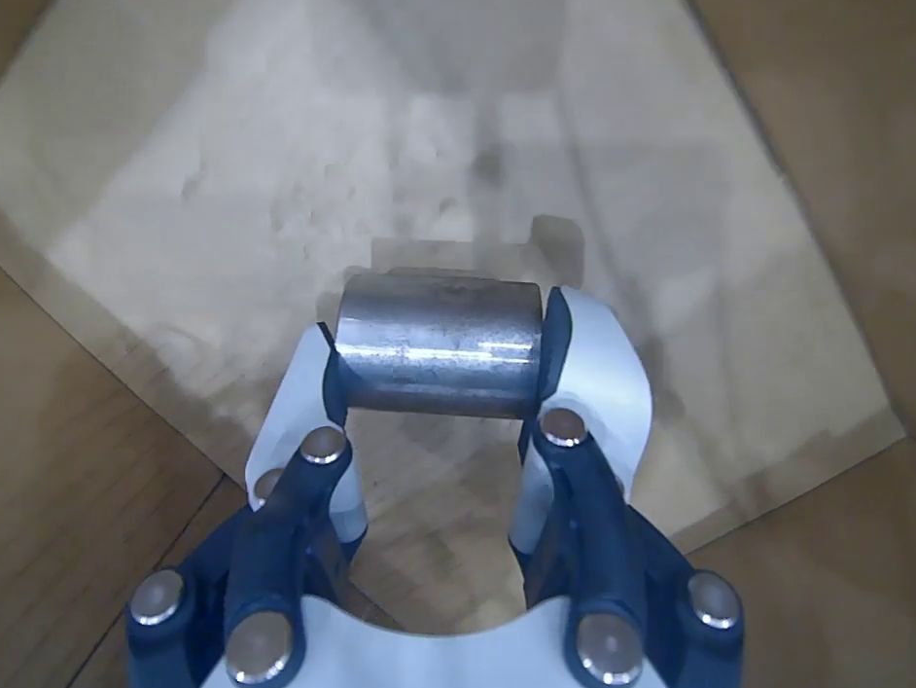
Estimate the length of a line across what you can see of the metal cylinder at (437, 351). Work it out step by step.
Physical size: about 3.4 cm
Edges: (434, 412), (442, 274)
Size in pixels = sqrt((442 - 434)^2 + (412 - 274)^2) = 138 px
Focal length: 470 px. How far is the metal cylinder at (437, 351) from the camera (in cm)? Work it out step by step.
Distance = focal length * physical size / size in pixels = 470 * 3.4 / 138 = 11.6 cm
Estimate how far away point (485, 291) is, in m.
0.115
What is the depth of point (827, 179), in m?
0.116
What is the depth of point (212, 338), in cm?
16.2
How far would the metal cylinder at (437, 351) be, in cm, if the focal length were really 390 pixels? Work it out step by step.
Distance = focal length * physical size / size in pixels = 390 * 3.4 / 138 = 9.6 cm
